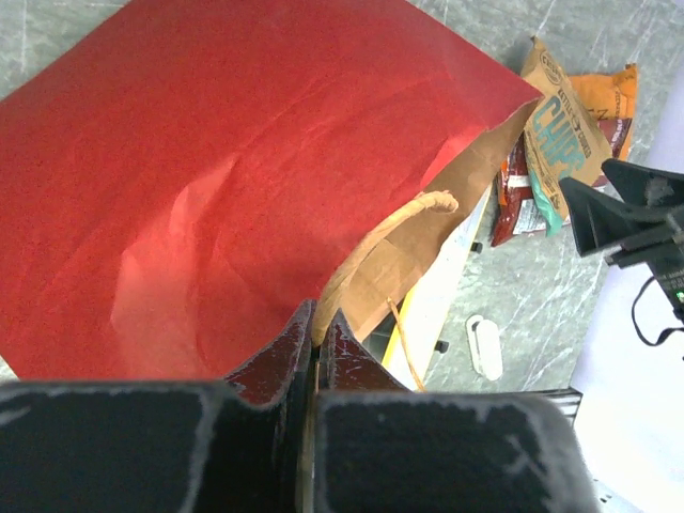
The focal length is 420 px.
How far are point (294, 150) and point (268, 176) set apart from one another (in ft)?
0.061

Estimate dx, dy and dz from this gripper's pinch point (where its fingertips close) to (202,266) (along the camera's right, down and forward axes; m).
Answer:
(-0.069, -0.015, 0.055)

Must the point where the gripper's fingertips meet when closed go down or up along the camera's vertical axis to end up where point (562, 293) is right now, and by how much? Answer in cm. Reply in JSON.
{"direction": "down", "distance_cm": 4.2}

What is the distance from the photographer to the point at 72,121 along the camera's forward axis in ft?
0.820

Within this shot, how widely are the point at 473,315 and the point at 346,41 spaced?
1.634 feet

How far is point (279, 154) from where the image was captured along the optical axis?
20.7 centimetres

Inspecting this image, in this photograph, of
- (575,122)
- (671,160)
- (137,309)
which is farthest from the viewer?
(671,160)

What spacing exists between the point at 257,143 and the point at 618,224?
32.9 centimetres

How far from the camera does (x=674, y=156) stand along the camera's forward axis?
768 millimetres

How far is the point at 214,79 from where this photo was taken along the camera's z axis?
0.234 meters

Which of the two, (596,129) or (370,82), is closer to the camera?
(370,82)

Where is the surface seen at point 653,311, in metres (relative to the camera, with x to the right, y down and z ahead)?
(0.577, 0.096, 0.763)

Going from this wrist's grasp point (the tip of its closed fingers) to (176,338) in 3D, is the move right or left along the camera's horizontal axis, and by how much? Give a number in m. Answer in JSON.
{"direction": "left", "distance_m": 0.080}

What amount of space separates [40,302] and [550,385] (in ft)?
2.762

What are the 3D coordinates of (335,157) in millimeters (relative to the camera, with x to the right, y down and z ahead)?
(-3, -49, 202)

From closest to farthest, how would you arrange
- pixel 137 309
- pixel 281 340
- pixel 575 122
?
pixel 281 340
pixel 137 309
pixel 575 122

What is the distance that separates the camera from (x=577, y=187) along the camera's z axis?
39.6 centimetres

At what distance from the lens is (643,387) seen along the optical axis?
76.8 cm

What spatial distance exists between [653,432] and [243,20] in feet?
3.021

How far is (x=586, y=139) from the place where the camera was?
1.782ft

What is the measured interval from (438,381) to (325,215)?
1.705 ft

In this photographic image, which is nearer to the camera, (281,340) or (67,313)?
(281,340)

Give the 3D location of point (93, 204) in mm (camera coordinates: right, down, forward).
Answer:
(-132, -29, 221)

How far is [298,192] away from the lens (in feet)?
0.646

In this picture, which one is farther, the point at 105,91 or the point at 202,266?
the point at 105,91

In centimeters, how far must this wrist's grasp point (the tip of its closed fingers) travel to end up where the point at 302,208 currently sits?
6.4

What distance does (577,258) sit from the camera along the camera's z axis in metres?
0.734
